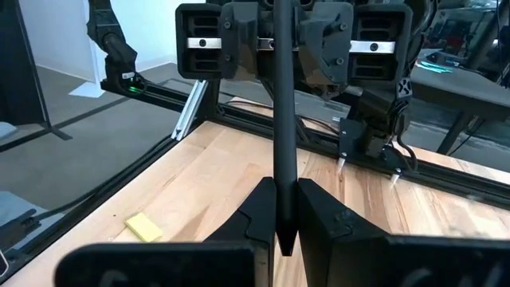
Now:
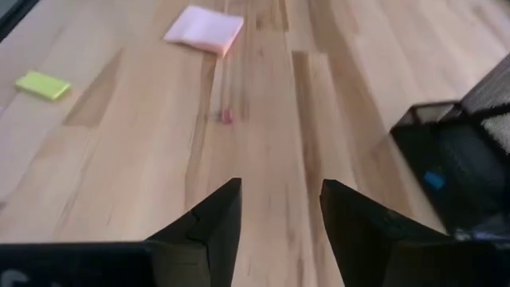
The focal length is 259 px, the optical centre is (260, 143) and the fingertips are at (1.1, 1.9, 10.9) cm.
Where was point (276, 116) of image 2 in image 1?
out of view
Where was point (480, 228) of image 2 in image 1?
out of view
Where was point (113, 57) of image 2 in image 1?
[199, 213]
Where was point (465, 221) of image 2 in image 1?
out of view
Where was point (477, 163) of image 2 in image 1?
out of view
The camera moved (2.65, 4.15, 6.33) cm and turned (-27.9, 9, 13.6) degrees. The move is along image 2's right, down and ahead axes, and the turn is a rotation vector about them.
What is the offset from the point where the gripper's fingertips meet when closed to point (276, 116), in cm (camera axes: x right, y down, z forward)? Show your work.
Same point in image 1: out of view, so can't triangulate
Estimated depth: about 25.4 cm
Right of the camera = (x - centre x) * depth / focal length = (276 - 260) * 25.4 / 259 = 1.6 cm
Down from the camera = (y - centre y) * depth / focal length = (116 - 143) * 25.4 / 259 = -2.6 cm
From the fingertips = (right, down, depth) - fingertips = (1.6, -2.6, 25.4) - (1.1, 1.9, 10.9) = (0.5, -4.5, 14.5) cm
Between the fingers? no
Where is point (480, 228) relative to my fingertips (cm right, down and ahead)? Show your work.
Same point in image 1: out of view, so can't triangulate
Estimated depth: about 19.1 cm
Right of the camera: about 16.5 cm
Down from the camera: about 6.3 cm
From the fingertips = (right, down, depth) - fingertips = (16.5, 6.3, 19.1) - (1.1, 1.9, 10.9) = (15.4, 4.4, 8.2) cm
Between the fingers? no
